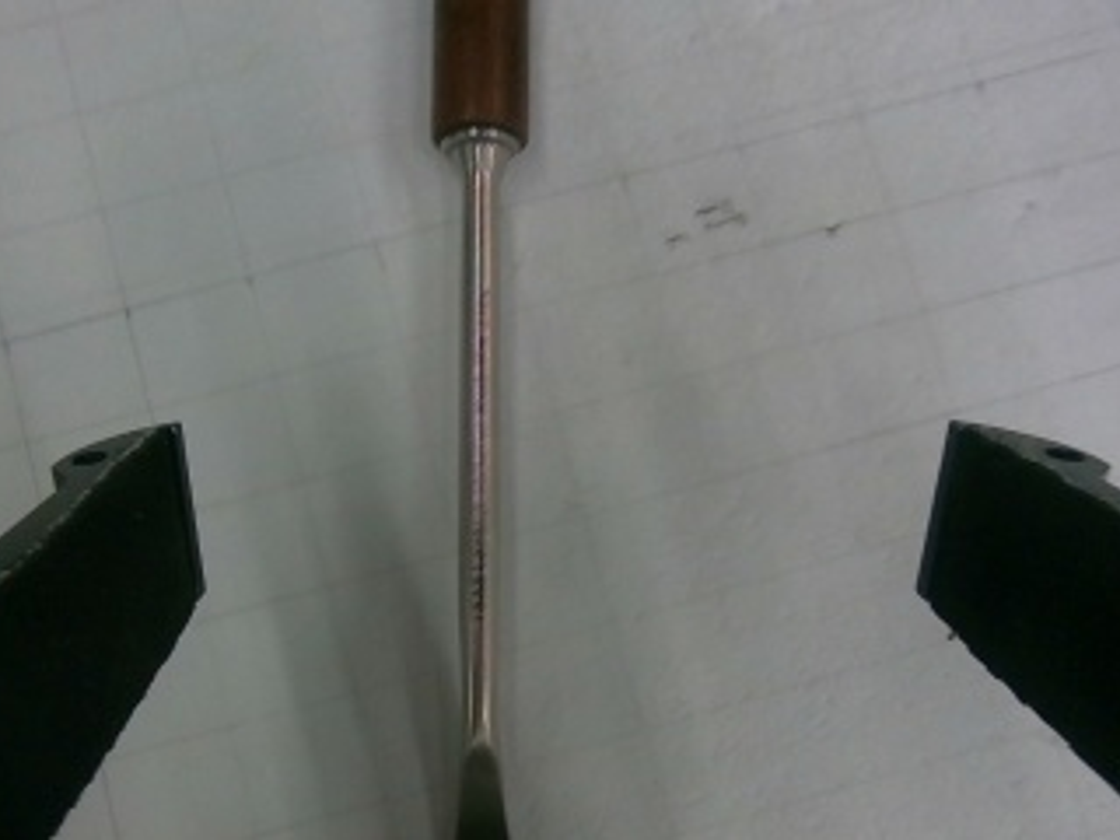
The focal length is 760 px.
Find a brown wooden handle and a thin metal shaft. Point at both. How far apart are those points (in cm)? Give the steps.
Brown wooden handle: pixel (463, 103), depth ≈ 13.3 cm
Thin metal shaft: pixel (484, 148), depth ≈ 13.7 cm
Offset across the image ≈ 0.7 cm
Depth offset = 13.7 − 13.3 = 0.4 cm
Straight-line distance = √(offset across the image² + depth offset²) = √(0.7² + 0.4²) = 0.8 cm
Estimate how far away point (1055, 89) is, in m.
0.141
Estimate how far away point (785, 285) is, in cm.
13.8
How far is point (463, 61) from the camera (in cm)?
13.3
